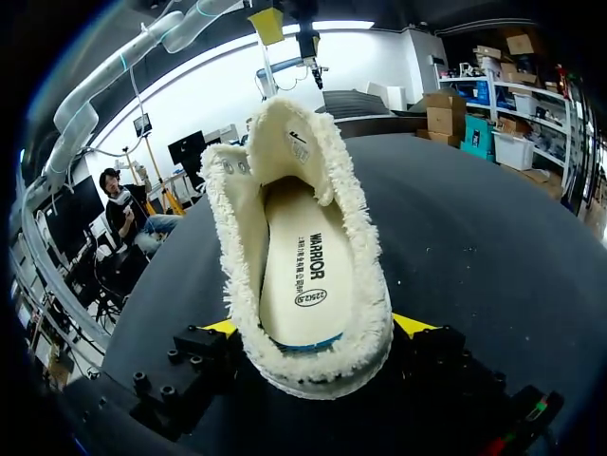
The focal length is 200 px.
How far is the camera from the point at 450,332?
64mm

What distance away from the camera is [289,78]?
2104 millimetres

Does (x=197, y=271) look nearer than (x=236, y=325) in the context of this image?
No

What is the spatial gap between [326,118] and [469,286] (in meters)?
0.138

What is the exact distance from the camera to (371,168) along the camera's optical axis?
1.059 feet

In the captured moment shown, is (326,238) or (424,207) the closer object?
(326,238)

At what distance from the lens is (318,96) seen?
2.335 m

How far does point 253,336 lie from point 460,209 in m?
0.226

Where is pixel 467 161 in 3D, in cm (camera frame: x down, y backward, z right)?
(-17.9, -31.9, 33.0)

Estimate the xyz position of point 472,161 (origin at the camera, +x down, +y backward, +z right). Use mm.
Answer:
(-179, -315, 345)

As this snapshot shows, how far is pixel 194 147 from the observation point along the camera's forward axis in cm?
216.3

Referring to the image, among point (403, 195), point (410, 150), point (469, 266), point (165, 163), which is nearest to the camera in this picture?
point (469, 266)

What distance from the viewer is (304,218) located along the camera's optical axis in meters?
0.141

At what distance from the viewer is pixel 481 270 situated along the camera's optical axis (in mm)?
111

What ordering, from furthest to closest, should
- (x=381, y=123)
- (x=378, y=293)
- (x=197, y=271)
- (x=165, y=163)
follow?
(x=165, y=163) → (x=381, y=123) → (x=197, y=271) → (x=378, y=293)

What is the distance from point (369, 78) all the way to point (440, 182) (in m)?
3.216

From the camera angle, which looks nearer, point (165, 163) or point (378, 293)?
point (378, 293)

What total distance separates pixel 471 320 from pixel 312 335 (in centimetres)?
9.5

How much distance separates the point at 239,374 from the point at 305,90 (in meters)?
3.134

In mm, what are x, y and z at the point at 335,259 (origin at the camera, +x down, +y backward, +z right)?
(10, -110, 10)

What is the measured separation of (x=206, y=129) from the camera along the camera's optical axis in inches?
95.05

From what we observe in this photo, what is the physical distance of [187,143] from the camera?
2062 mm

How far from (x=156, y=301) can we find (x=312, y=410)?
0.181 m
